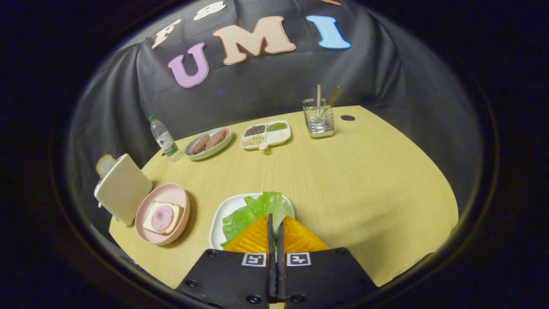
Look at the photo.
Input: How far is the pink plate at (173, 193) away from the point at (308, 123)? Tell me briefly.
Output: Estimated: 433 millimetres.
Input: Tell me the distance between the camera and the tabletop at (364, 184). Tell me briefly.
Output: The tabletop at (364, 184) sits about 225 millimetres away.
Input: Range to the pink plate at (173, 193)? Tell me briefly.
Output: Close to 287 millimetres.
Input: please estimate depth for the point at (354, 142)
Tell me briefly.
Output: About 341 millimetres.
Input: Can you tell if the point at (372, 149) is more than 470 millimetres away from the camera? Reply YES or NO.
Output: NO
